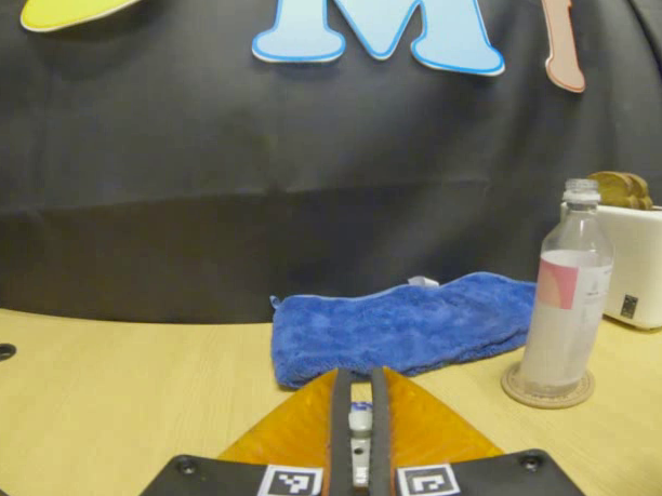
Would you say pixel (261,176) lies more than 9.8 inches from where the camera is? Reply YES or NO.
YES.
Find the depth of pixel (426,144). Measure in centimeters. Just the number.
44.2
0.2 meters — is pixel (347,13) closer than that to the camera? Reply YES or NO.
NO.
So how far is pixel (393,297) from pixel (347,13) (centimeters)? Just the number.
45.7
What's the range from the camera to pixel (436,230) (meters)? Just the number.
0.475
